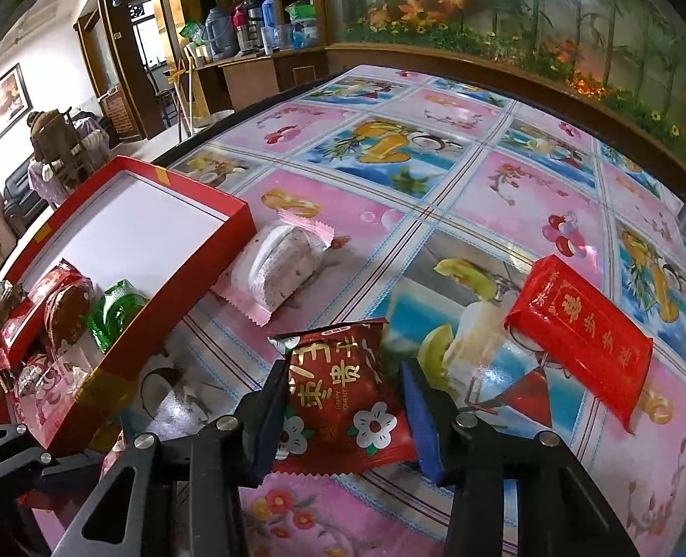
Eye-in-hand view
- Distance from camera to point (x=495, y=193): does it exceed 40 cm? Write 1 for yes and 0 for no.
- 0
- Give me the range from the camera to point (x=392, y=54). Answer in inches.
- 35.8 in
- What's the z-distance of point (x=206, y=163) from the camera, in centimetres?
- 26.7 cm
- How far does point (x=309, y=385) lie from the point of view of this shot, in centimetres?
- 10.0 cm
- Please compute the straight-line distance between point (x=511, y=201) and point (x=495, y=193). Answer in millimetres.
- 14 mm
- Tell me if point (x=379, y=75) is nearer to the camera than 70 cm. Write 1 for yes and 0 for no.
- 1
